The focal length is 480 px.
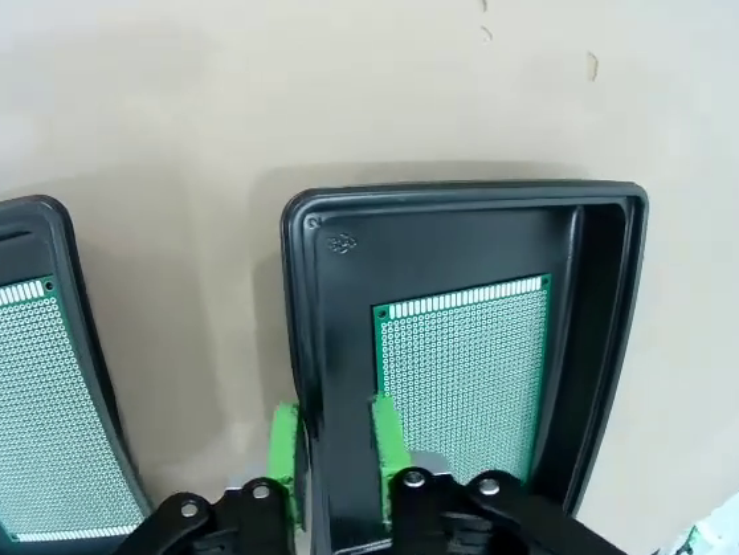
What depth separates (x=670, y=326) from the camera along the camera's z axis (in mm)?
240

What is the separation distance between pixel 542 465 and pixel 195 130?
223 millimetres

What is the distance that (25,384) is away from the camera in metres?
0.138

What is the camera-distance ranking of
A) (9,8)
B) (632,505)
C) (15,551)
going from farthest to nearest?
1. (632,505)
2. (15,551)
3. (9,8)

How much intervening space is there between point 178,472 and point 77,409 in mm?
48

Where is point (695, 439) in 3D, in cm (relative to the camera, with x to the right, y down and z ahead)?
(26.2, 12.6, 30.2)

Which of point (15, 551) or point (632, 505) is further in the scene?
point (632, 505)

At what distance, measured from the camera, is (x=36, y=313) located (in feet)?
0.436

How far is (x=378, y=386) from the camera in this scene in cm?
18.2

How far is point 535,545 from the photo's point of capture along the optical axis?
8.1 cm

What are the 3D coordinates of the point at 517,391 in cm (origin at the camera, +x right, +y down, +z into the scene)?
(6.8, 5.2, 20.8)

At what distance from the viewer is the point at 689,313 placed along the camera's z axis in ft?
0.799

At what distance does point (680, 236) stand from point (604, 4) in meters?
0.128

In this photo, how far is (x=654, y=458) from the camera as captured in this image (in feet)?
0.933

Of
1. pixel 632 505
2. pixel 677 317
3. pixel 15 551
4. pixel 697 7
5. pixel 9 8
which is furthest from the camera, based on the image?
pixel 632 505

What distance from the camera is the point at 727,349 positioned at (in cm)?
27.8

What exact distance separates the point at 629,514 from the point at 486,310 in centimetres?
25.8

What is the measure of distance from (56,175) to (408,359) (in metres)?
0.143

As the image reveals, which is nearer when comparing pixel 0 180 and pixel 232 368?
pixel 0 180

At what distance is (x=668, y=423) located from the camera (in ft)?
0.900

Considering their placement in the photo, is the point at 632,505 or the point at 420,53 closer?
the point at 420,53

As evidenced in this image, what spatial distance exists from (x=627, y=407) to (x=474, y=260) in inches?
6.16

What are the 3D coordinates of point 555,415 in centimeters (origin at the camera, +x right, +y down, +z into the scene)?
(9.2, 6.7, 21.6)
